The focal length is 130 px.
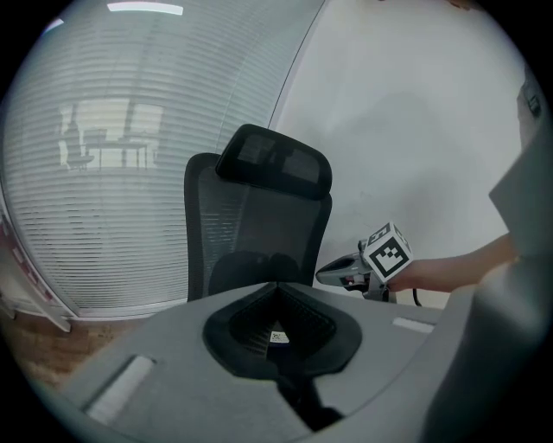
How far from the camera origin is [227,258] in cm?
37.1

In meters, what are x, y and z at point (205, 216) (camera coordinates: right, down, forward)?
(-0.201, -0.010, 0.341)

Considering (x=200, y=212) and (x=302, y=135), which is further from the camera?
(x=302, y=135)

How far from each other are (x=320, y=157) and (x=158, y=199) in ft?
1.813

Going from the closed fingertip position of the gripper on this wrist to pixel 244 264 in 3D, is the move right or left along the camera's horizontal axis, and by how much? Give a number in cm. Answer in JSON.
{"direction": "left", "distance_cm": 11.0}

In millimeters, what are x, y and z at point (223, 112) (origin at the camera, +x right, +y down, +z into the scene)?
(-165, -333, 321)

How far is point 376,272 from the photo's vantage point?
0.596ft

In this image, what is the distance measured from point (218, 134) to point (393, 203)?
63.6 cm

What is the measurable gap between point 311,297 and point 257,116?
52.5cm

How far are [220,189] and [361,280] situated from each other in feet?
1.351

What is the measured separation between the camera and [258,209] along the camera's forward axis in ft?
1.327

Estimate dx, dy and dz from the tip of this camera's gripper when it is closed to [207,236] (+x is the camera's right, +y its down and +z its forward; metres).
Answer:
(-0.205, -0.006, 0.237)

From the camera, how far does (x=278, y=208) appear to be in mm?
432

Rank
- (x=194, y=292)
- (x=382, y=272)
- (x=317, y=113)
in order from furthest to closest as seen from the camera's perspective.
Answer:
(x=317, y=113), (x=194, y=292), (x=382, y=272)

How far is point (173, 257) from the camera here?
17.46 inches

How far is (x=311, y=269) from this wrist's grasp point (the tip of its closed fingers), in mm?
432

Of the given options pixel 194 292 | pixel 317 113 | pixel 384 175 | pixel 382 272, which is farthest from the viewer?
pixel 317 113

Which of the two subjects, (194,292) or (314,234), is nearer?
(194,292)

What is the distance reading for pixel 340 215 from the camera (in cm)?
52.0

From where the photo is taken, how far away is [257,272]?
0.412 meters

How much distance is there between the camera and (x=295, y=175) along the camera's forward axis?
41.4 centimetres

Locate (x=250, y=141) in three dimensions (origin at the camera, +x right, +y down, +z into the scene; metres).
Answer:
(-0.073, -0.217, 0.323)

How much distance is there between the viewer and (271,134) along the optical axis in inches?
13.88

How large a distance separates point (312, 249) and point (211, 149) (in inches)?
20.08

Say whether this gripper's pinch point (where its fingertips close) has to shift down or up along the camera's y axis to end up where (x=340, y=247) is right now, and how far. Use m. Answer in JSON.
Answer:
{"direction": "down", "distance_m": 0.064}

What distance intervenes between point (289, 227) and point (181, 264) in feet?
1.596

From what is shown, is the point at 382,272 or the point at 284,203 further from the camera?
the point at 284,203
